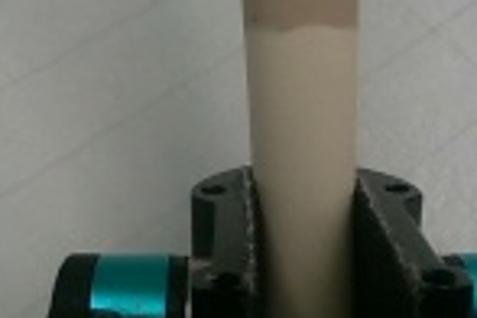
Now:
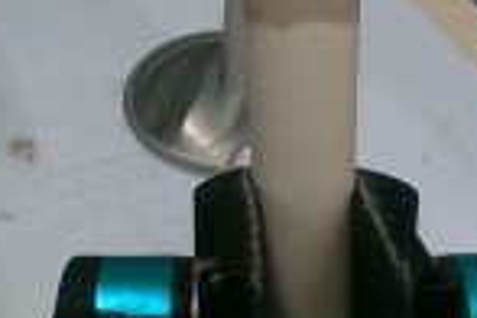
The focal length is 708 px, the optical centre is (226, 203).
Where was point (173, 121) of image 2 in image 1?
out of view
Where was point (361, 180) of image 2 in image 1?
on the gripper
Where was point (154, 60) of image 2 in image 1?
out of view
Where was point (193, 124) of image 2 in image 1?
out of view
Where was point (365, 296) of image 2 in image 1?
on the gripper
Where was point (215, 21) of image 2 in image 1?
out of view
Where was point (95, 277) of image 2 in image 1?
on the gripper
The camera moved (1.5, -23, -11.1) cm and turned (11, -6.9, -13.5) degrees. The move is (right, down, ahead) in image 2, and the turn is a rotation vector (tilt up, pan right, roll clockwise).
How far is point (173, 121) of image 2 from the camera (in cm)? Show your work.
Match in image 1: out of view, so can't triangulate
Depth ≈ 47.2 cm
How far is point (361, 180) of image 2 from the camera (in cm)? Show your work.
Match in image 1: it moves with the camera, so can't triangulate
Depth ≈ 9.6 cm
